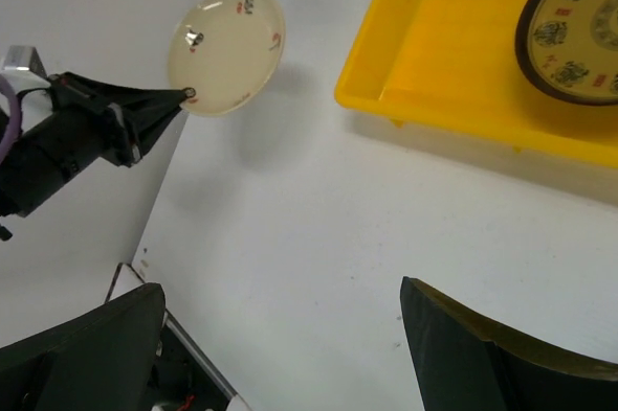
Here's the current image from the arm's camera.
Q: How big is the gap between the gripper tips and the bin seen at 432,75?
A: The Euclidean distance from the gripper fingertips to the bin seen at 432,75 is 36.2 cm.
